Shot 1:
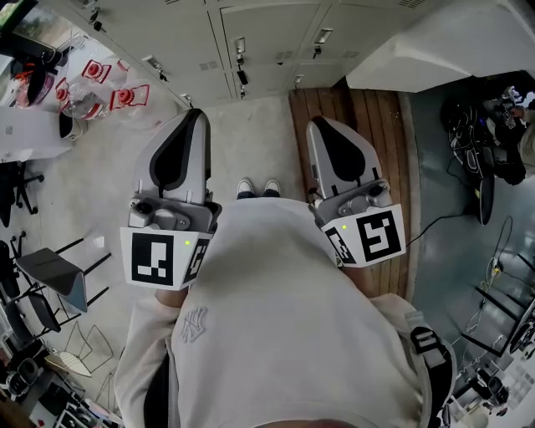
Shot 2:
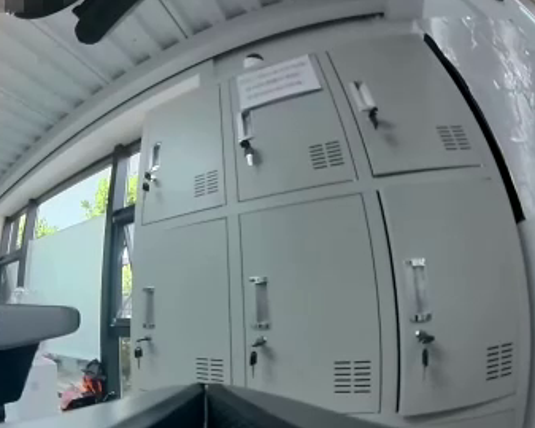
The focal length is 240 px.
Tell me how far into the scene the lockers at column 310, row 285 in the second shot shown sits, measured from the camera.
The lockers at column 310, row 285 in the second shot shown sits 0.455 meters from the camera.

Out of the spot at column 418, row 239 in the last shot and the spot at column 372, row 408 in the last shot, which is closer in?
From the camera's viewpoint, the closer of the spot at column 418, row 239 in the last shot and the spot at column 372, row 408 in the last shot is the spot at column 372, row 408 in the last shot.

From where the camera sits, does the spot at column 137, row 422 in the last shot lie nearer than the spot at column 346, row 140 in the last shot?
yes

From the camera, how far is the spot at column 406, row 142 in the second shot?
From the lens, the spot at column 406, row 142 in the second shot is about 0.512 meters away.

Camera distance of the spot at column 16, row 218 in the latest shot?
The camera's distance to the spot at column 16, row 218 in the latest shot comes out to 2.230 meters.

